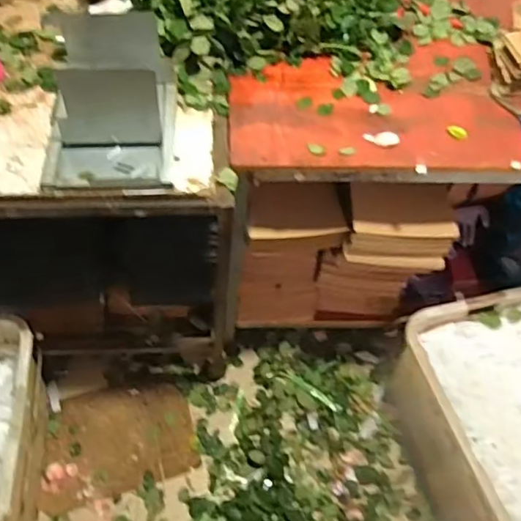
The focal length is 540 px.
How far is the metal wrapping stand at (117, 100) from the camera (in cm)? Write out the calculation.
Opposite edges: (111, 15), (111, 189)
Actual span ≈ 30.1 cm
Span in pixels = 189 - 15 = 174 px
Distance = focal length × actual span / span in pixels = 540 × 30.1 / 174 = 93.4 cm
